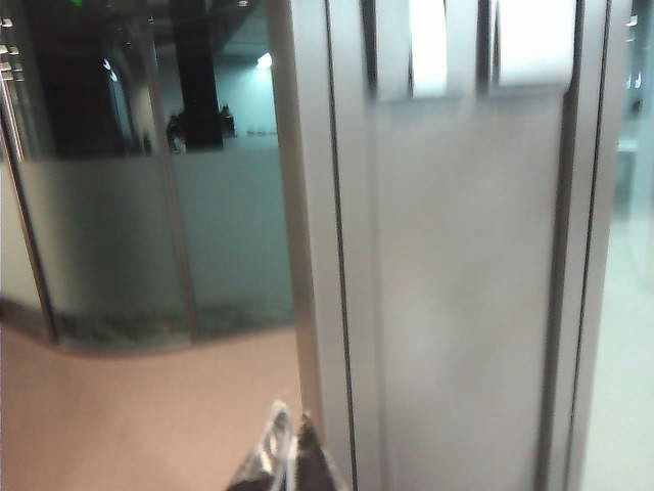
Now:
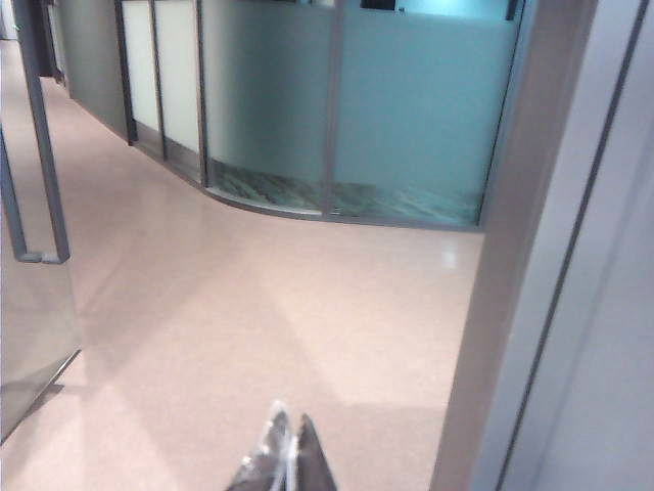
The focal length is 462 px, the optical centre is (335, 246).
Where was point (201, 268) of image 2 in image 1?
[71, 449]
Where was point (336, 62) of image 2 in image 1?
[174, 200]
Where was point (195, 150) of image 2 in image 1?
[37, 309]
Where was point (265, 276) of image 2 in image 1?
[144, 437]
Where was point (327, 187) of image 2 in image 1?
[191, 314]
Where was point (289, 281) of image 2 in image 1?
[172, 434]
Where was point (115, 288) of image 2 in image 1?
out of view
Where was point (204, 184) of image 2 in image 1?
[54, 341]
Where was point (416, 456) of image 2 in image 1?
out of view
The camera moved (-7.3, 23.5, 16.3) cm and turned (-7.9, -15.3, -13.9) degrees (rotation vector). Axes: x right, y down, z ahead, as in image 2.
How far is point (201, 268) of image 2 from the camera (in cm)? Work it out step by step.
In image 1: (71, 449)
Lens distortion: small
Without the rotation = (71, 449) rotated by (7.9, 15.3, 13.9) degrees = (195, 315)
Parallax in y = 315 - 268 = 47 px
Pixels from centre = 315 - 246 = 69 px
Depth = (focal length * move down - pixels from centre * move ahead) / parallax = (462 * 23.5 - 69 * 16.3) / 47 = (10857 - 1124.7) / 47 = 9732.3 / 47 = 207.1 cm
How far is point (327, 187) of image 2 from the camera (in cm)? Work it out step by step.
In image 1: (191, 314)
Lens distortion: small
Without the rotation = (191, 314) rotated by (7.9, 15.3, 13.9) degrees = (315, 228)
Parallax in y = 228 - 187 = 41 px
Pixels from centre = 228 - 246 = -18 px
Depth = (focal length * move down - pixels from centre * move ahead) / parallax = (462 * 23.5 - (-18) * 16.3) / 41 = (10857 - (-293.4)) / 41 = 11150.4 / 41 = 272.0 cm
